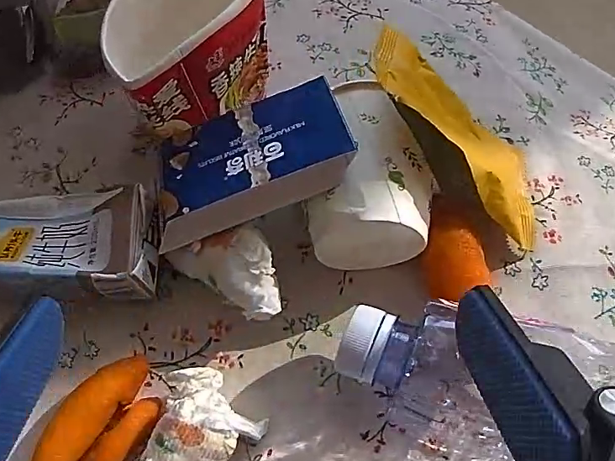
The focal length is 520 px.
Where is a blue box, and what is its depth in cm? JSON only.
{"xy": [286, 148], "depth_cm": 22.7}
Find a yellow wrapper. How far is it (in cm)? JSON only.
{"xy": [472, 163], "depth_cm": 21.5}
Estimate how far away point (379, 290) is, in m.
0.24
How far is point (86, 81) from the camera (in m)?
0.35
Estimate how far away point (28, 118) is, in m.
0.33
